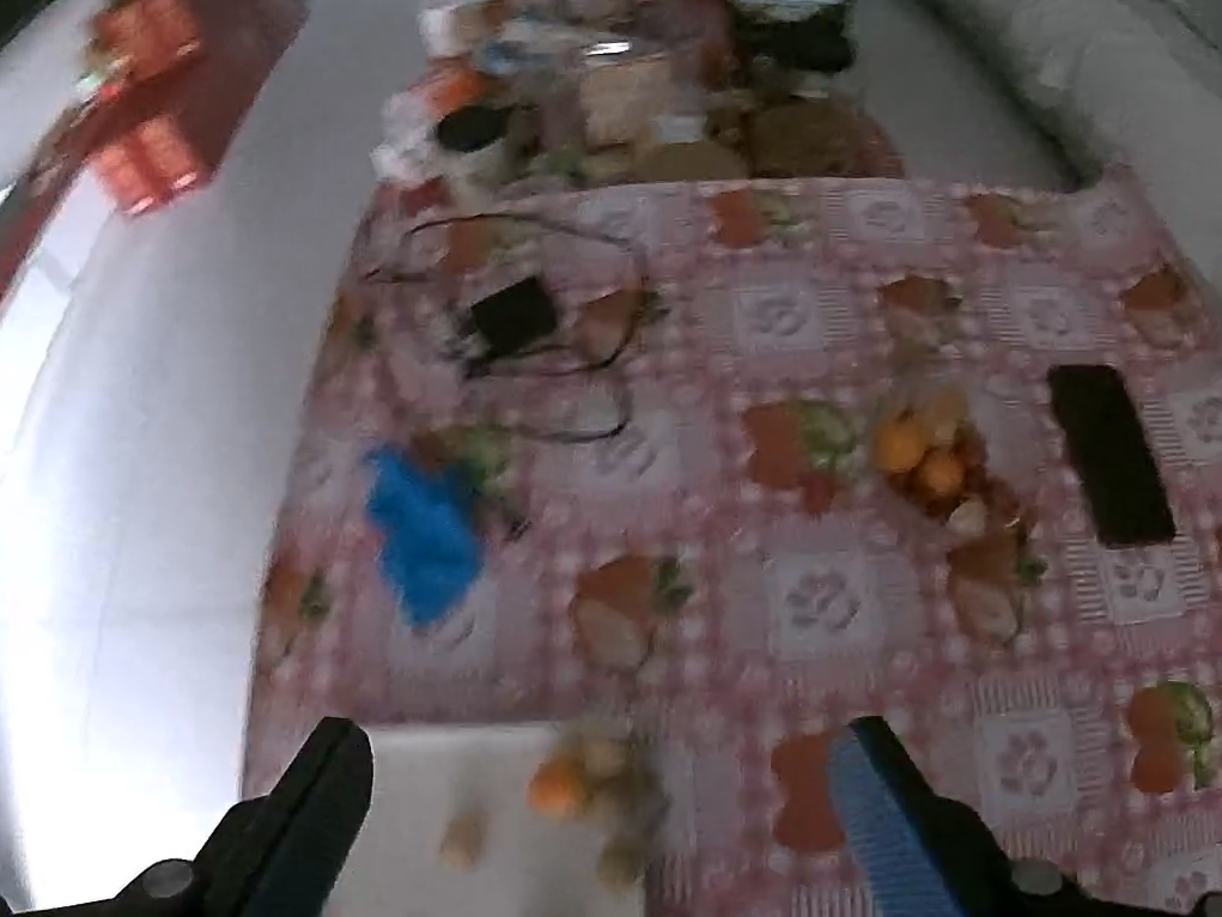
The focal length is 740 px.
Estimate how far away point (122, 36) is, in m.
1.508
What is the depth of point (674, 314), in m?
0.573
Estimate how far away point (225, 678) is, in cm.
107.4
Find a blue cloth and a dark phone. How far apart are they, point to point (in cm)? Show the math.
Blue cloth: at (435, 554), depth ~ 49.4 cm
Dark phone: at (1093, 404), depth ~ 48.2 cm
Offset across the image ~ 51.6 cm
Depth offset = 49.4 - 48.2 = 1.2 cm
Distance = sqrt(offset across the image**2 + depth offset**2) = sqrt(51.6**2 + 1.2**2) = 51.6 cm
